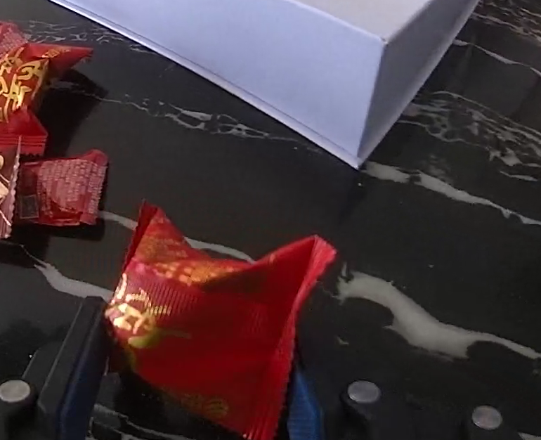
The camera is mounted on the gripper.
Which of the surface at 230,161 and the surface at 294,255 is at the greater distance from the camera?
Answer:
the surface at 230,161
What's the z-distance of the surface at 403,305 from the camera? Report lengths in centimetres. Don't use digits.
Answer:
fourteen centimetres
Work out how far the surface at 102,172 is from the camera's viewpoint. Report lengths in centimetres. Don't use digits.
Answer:
sixteen centimetres
Work out how far the surface at 31,100 is from the camera's viewpoint. Report lengths in centimetres. Don't use digits.
Answer:
sixteen centimetres
